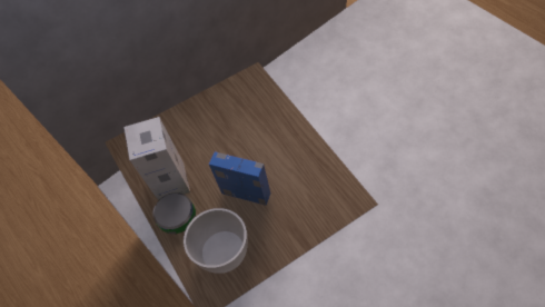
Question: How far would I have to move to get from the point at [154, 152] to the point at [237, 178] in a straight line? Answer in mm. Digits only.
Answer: 169

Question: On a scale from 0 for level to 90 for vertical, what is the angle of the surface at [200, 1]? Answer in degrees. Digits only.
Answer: 90

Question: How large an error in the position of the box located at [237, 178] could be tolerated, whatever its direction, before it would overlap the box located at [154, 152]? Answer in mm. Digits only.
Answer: 71

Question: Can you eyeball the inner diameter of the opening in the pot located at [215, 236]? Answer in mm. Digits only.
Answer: 114

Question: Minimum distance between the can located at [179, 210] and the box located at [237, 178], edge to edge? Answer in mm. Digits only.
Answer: 65

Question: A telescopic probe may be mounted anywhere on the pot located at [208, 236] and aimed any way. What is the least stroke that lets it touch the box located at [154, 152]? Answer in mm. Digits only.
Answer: 103

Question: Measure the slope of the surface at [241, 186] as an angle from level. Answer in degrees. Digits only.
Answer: 90

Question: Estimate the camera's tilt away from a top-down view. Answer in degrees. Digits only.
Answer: 32

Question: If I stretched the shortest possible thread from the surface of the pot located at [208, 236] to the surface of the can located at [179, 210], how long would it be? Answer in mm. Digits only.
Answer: 37

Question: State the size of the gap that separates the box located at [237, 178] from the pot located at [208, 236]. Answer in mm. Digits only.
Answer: 63

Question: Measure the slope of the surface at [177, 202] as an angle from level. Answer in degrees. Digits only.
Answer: 0

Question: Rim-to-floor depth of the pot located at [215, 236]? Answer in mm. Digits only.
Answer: 78

